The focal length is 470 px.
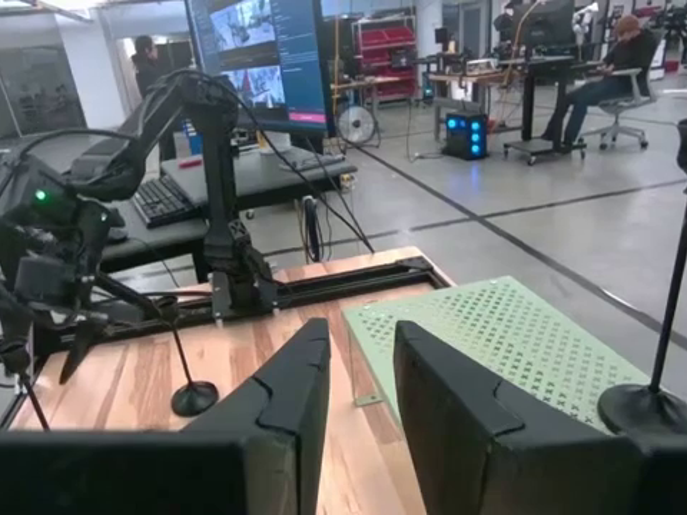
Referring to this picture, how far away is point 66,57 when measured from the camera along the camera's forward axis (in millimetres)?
4751

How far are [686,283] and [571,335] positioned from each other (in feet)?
8.52

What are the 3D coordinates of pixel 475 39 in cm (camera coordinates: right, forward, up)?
(144.7, 517.9, 239.5)

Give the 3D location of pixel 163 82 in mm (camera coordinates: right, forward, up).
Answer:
(-252, 637, 246)

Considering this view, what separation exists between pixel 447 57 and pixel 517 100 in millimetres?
921

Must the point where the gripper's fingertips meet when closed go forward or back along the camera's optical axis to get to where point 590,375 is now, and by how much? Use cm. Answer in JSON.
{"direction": "forward", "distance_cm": 32.5}

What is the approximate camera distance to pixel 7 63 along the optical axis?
180.66 inches

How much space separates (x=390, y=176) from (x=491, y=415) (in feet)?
15.61

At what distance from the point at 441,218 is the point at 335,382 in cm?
305.0

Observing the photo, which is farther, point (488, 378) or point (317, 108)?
point (317, 108)

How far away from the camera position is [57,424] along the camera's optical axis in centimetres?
62.7

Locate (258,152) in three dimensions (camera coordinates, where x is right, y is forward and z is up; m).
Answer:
(-0.282, 1.524, 0.347)

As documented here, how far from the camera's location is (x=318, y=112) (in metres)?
1.04

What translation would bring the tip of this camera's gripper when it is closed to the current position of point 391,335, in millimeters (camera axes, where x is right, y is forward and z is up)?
(47, 403, -66)

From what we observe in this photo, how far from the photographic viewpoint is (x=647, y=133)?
519.0 cm

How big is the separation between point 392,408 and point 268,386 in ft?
1.19

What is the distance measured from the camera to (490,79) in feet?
15.57

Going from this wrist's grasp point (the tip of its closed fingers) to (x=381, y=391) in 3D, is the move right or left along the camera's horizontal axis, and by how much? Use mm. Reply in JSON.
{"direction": "right", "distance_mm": 31}

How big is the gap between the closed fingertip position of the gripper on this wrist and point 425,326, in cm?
42.6

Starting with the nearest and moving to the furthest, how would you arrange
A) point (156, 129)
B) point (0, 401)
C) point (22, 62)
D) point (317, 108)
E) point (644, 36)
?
point (156, 129) → point (0, 401) → point (317, 108) → point (644, 36) → point (22, 62)

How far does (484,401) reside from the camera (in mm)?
69

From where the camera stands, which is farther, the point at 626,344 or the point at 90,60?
the point at 90,60

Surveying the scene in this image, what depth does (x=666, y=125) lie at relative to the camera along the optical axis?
537.7cm

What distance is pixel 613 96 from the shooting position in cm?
439.8

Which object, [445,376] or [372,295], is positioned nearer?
[445,376]

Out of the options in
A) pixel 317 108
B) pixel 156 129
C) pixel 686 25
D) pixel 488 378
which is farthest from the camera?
pixel 686 25

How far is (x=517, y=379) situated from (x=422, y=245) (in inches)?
108.89
